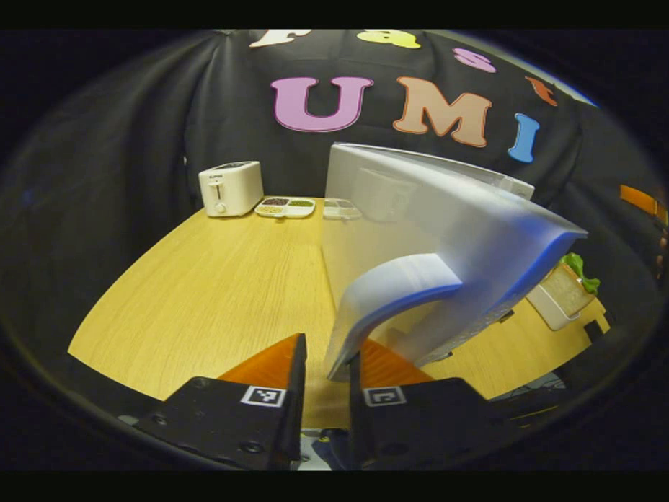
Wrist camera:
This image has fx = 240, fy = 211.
**Question:** Could you tell me how far apart the glossy white microwave door located at <443, 229> and the spot at <157, 126> really are?
**Answer:** 32.3 in

**Question:** Is the spot at <244, 189> less than 40 in from the camera? Answer yes or no.
**Answer:** yes

**Question:** How much distance separates the camera from the glossy white microwave door located at <443, 229>?
**Answer:** 3.7 in

**Question:** need distance the spot at <357, 336> to the spot at <244, 189>
**Answer:** 21.9 in

**Question:** Which one's further back, the spot at <157, 126> or the spot at <380, 404>?
**Answer:** the spot at <157, 126>

